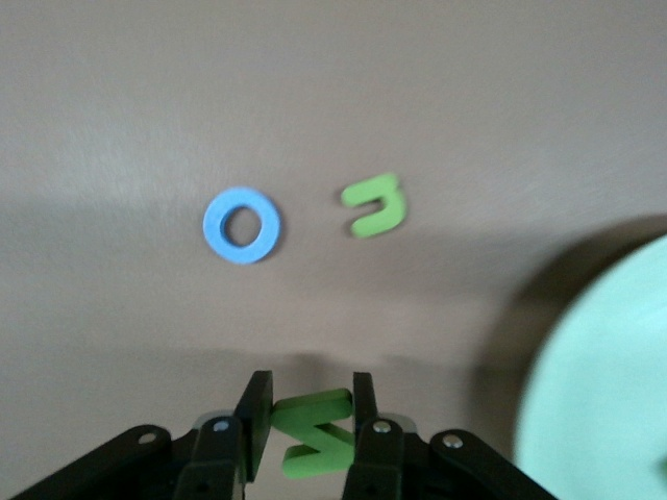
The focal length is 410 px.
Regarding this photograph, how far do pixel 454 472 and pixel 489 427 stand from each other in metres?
0.101

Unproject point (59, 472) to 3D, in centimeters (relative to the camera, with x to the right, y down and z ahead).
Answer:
(-6.6, 5.2, 9.5)

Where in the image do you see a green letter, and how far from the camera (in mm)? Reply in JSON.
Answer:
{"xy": [313, 433], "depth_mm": 156}

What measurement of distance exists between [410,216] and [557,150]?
0.071m

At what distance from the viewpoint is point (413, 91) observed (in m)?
0.174

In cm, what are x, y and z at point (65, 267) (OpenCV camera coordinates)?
(-12.2, 0.6, 18.0)

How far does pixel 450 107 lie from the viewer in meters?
0.175

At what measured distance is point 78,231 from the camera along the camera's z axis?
0.179 m

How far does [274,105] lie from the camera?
17.5 cm

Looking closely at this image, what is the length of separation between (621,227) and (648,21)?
0.088 meters

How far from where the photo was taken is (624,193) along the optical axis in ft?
0.587

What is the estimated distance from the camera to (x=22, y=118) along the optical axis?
174 millimetres

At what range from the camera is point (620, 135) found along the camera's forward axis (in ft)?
0.580

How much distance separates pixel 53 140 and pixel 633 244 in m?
0.262

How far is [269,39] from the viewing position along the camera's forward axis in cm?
17.2
